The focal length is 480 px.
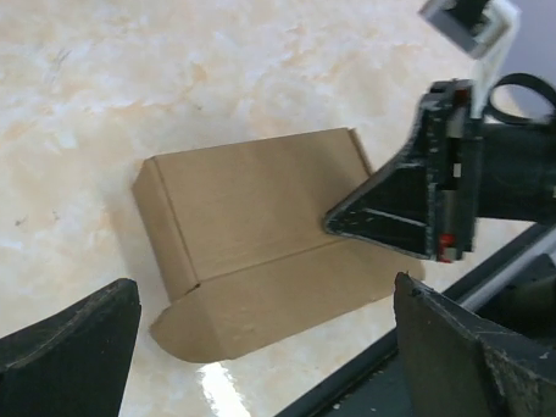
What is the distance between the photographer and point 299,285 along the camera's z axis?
0.320m

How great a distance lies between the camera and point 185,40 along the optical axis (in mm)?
431

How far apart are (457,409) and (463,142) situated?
186 mm

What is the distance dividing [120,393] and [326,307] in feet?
0.694

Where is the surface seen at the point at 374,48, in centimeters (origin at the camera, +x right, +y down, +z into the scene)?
(11.0, -18.2, 55.4)

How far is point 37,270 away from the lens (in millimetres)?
299

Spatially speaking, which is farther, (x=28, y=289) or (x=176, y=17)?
(x=176, y=17)

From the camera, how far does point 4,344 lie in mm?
89

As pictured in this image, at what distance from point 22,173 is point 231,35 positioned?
0.237m

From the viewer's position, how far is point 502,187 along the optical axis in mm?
268

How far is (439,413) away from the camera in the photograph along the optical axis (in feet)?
0.356

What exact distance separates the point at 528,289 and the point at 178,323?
13.19 inches

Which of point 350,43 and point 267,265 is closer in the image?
point 267,265

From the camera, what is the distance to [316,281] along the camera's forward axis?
328 millimetres

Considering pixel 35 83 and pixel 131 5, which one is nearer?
pixel 35 83

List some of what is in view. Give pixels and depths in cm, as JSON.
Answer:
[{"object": "paper box", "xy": [255, 233], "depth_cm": 32.5}]

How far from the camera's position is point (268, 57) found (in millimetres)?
470

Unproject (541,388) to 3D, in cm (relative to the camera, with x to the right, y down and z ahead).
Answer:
(3.8, 2.6, 6.9)
